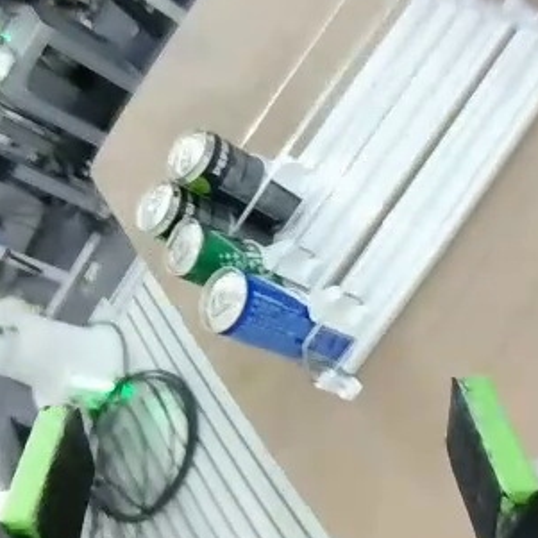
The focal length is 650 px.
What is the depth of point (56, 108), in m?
2.566
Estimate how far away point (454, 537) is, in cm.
43.3
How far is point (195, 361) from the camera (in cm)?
93.5
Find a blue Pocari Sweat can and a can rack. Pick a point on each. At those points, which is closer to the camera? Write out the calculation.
Blue Pocari Sweat can: pixel (251, 310), depth ≈ 46.7 cm
Can rack: pixel (453, 68), depth ≈ 58.8 cm
Comparison: 46.7 < 58.8
Answer: blue Pocari Sweat can
